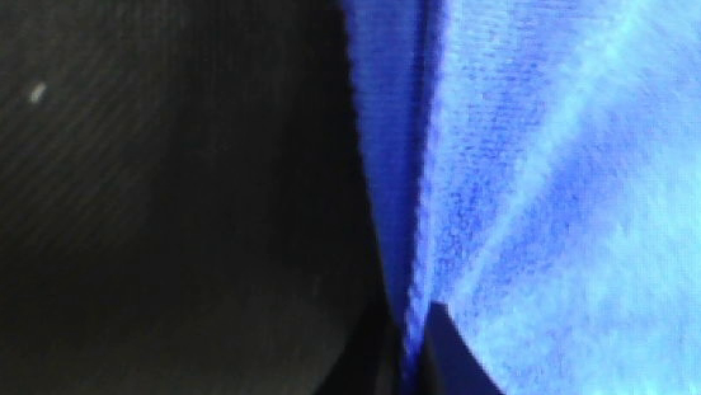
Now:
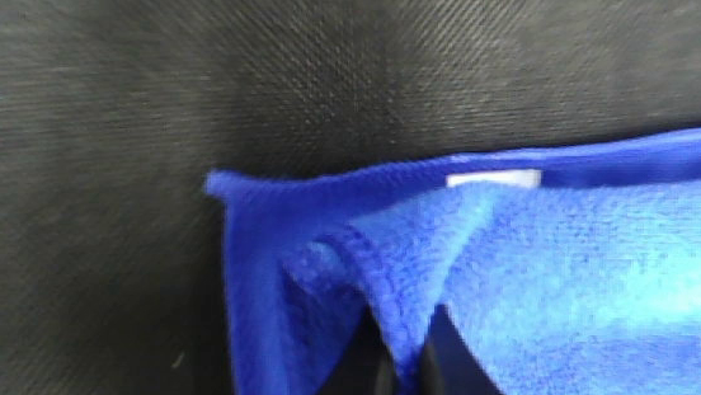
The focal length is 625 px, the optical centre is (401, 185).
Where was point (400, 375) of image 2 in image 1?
on the gripper
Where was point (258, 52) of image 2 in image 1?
out of view
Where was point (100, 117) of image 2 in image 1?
out of view
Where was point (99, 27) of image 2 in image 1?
out of view
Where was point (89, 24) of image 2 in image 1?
out of view
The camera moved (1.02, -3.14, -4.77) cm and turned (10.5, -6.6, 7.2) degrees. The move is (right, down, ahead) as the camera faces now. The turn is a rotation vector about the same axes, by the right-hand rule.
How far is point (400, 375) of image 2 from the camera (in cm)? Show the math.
Match in image 1: it moves with the camera, so can't triangulate
Depth ~ 9.4 cm
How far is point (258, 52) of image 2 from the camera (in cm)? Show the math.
Match in image 1: out of view, so can't triangulate
Depth ~ 14.7 cm
